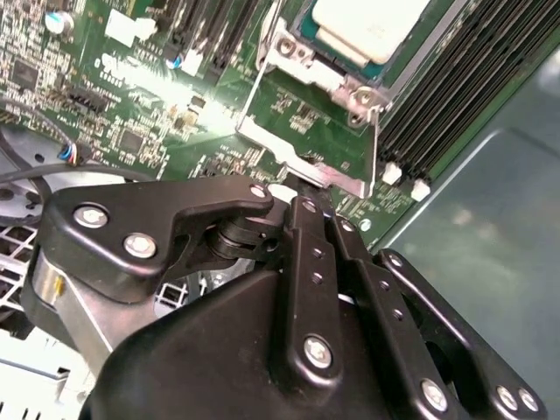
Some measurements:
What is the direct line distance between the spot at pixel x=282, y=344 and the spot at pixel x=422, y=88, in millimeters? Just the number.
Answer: 159
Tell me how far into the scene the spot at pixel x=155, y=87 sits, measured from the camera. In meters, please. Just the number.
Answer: 0.178
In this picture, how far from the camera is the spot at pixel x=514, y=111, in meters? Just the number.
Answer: 0.176
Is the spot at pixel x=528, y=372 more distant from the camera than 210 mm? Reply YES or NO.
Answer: NO.
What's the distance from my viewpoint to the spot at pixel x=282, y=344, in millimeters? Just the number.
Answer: 63
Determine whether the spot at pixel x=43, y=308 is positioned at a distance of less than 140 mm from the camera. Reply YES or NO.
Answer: YES.
